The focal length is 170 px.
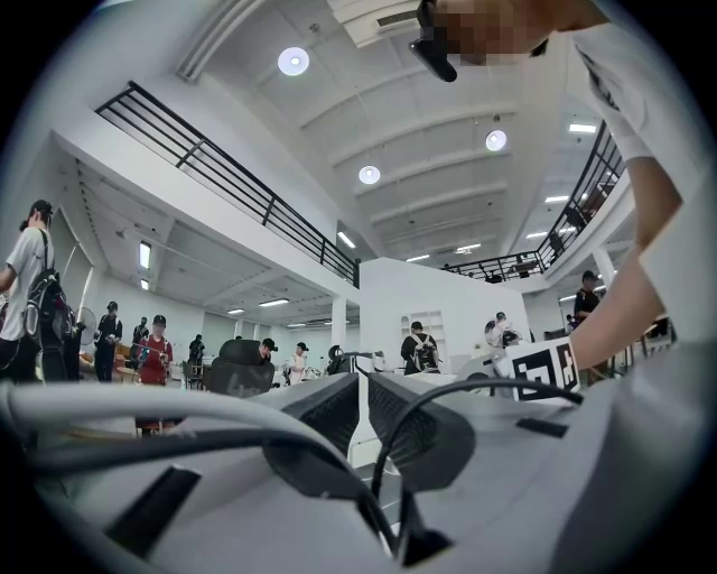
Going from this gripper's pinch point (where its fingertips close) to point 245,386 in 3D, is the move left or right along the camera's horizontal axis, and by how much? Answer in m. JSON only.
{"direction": "left", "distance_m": 0.754}

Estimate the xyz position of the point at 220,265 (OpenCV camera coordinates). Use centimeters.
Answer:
(-284.9, -44.9, 284.7)

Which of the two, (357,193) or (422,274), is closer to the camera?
(422,274)

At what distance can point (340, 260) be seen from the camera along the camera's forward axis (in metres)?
4.810

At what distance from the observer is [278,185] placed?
3.001 metres

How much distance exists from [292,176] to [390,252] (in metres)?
6.160

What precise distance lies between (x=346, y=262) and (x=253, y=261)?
2.868 metres

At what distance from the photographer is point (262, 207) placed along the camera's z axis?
2484 mm

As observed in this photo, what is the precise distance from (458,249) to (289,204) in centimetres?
793.4

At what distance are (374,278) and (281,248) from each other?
2747 mm

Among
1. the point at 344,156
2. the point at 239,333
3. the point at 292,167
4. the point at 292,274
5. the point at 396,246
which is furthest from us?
the point at 396,246

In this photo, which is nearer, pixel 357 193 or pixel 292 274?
pixel 292 274

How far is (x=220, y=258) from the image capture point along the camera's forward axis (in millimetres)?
2649

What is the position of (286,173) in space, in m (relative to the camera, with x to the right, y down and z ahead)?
(-1.659, -2.560, 3.191)

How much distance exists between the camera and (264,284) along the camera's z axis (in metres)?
3.908

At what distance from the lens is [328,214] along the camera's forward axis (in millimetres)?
4594

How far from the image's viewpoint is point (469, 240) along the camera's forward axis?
7.406 meters

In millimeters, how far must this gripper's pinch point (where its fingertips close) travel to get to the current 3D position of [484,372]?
220

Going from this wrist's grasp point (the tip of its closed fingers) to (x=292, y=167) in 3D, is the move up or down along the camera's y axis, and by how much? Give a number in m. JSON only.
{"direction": "up", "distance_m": 2.880}

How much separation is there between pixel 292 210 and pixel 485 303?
463.6 cm

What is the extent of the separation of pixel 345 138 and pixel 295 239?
335.1 cm

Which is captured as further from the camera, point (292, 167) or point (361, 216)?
point (361, 216)

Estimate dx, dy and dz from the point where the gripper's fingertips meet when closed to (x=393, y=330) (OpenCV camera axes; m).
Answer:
(0.805, 0.993, 3.880)

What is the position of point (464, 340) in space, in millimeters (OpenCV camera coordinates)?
(2287, 1169, 3286)

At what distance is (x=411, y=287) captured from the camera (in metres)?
4.167

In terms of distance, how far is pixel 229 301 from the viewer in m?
4.790

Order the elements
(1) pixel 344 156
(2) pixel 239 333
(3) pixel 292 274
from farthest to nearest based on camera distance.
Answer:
(2) pixel 239 333
(1) pixel 344 156
(3) pixel 292 274
